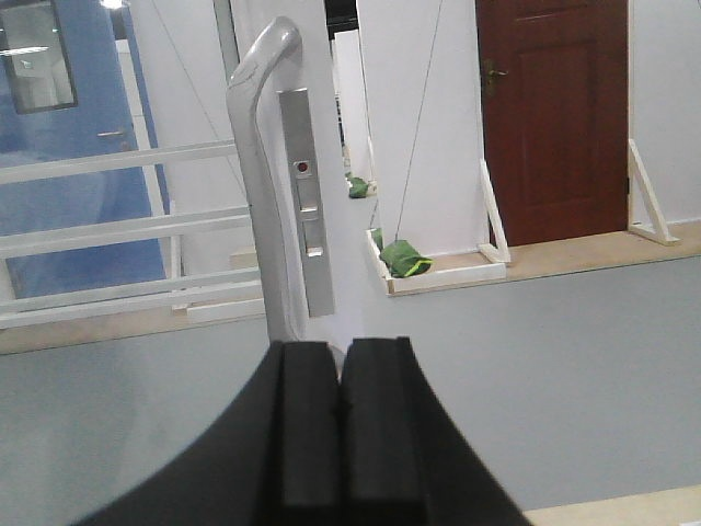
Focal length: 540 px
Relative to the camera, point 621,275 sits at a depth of 273 cm.
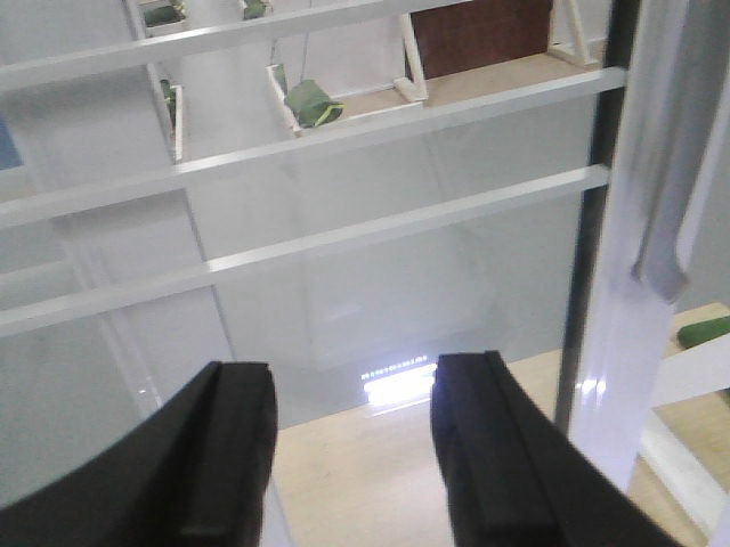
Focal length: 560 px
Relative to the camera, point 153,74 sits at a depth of 33 cm.
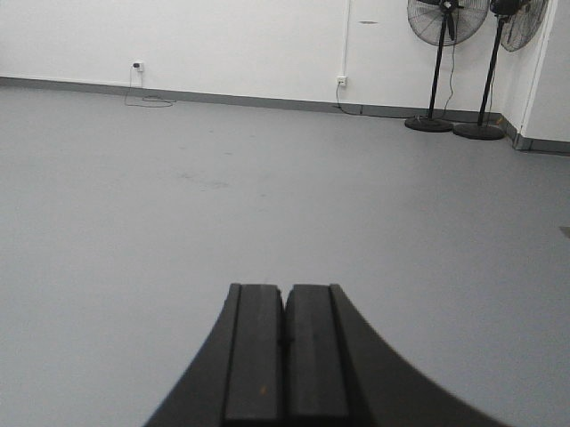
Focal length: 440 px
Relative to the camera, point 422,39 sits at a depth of 368 cm.
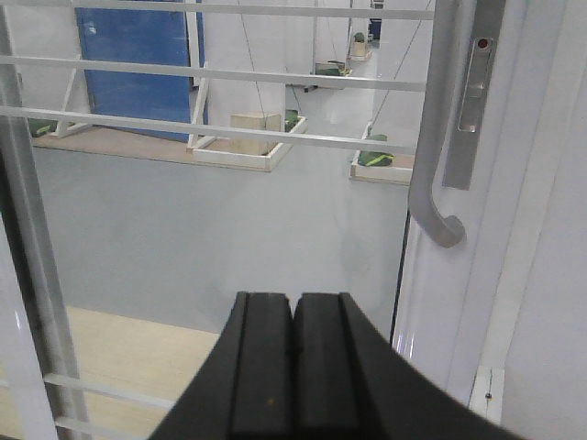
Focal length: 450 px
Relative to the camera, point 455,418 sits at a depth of 7 cm.
